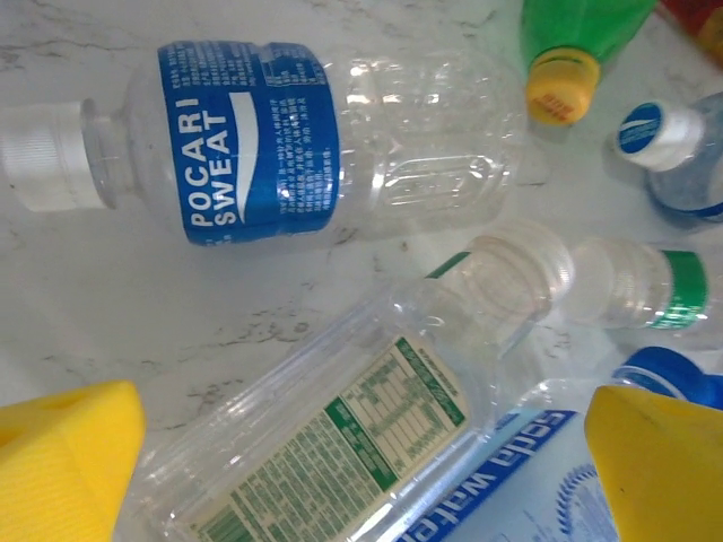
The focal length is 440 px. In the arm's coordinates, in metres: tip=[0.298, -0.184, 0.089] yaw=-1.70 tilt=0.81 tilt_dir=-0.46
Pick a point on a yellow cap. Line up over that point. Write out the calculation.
Yellow cap: pixel (563, 88)
Where the gripper would land: (339, 401)
Gap right in the image ≈ 0.105 m
Gap up in the image ≈ 0.132 m
Image right, in the arm's axes = (cos(yaw), sin(yaw)) = (cos(-1.70), sin(-1.70)) = (-0.129, -0.992)
Image up, in the arm's axes = (-sin(yaw), cos(yaw)) = (0.992, -0.129)
Move = gap right * image right + gap up * image up = 0.105 * (-0.129, -0.992) + 0.132 * (0.992, -0.129) = (0.117, -0.121) m
Goal = tip + move = (0.298, -0.184) + (0.117, -0.121) = (0.415, -0.305) m
Length of the move = sqrt(0.117^2 + (-0.121)^2) = 0.168 m
Lined up before moving (within 0.02 m)? 0.168 >= 0.02, so no
